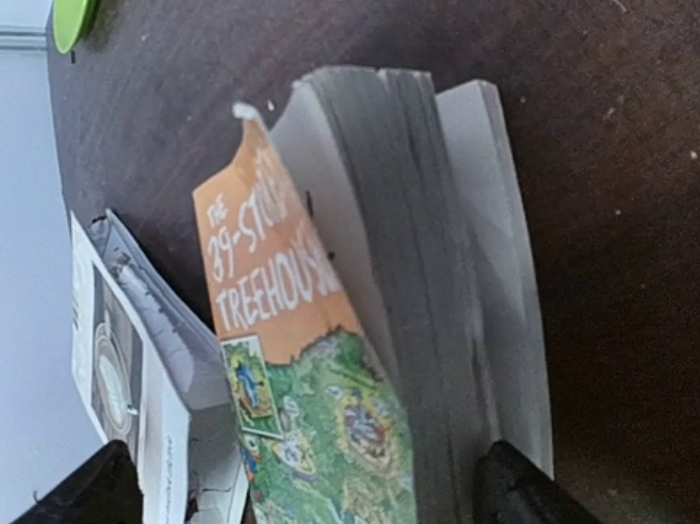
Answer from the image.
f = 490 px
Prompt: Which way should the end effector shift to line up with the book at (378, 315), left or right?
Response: right

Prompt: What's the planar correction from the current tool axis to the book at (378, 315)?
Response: right: 0.013 m, up: 0.033 m

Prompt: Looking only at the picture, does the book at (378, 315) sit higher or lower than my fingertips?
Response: higher

